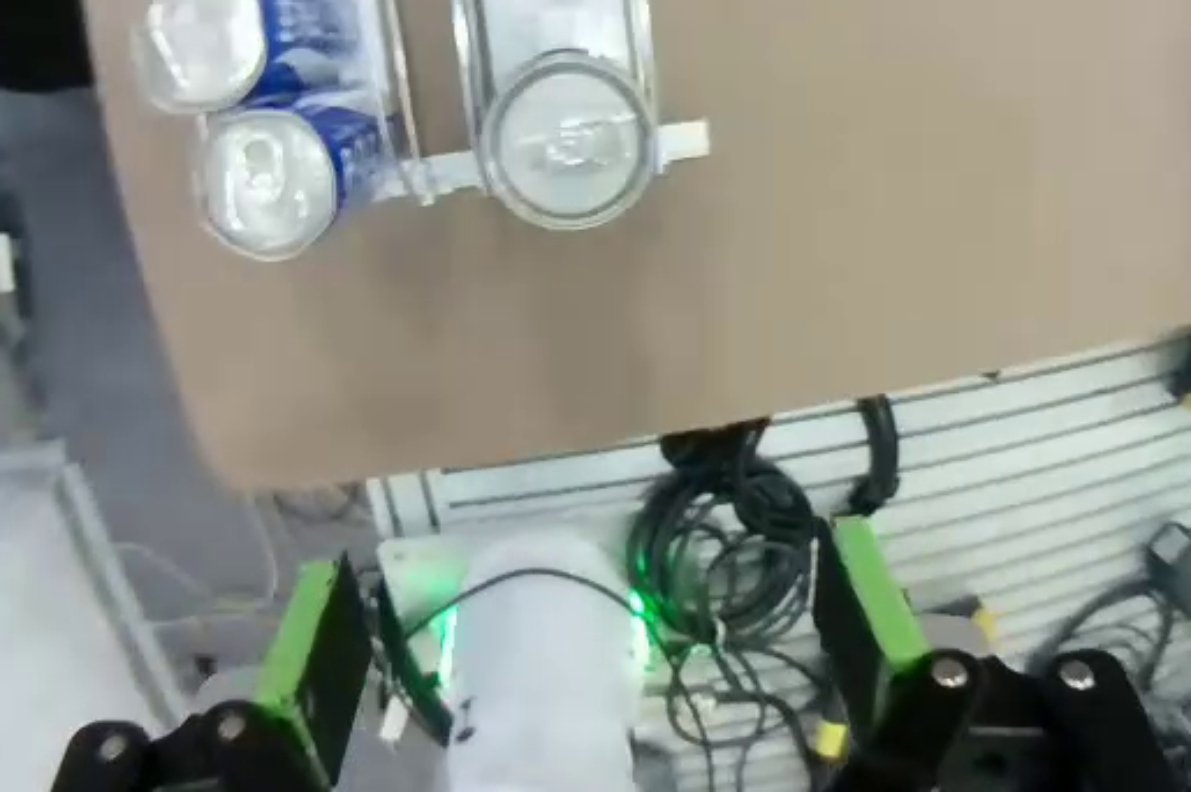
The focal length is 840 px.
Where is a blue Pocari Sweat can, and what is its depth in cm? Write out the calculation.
Location: (286, 167)
Endpoints: (275, 99), (311, 243)
Size in pixels = √((311 − 275)² + (243 − 99)²) = 148 px
True size ≈ 5.0 cm
Distance = focal length × true size ÷ size in pixels = 840 × 5.0 ÷ 148 = 28.4 cm
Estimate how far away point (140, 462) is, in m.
1.455
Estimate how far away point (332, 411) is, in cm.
44.7
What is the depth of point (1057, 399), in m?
0.602
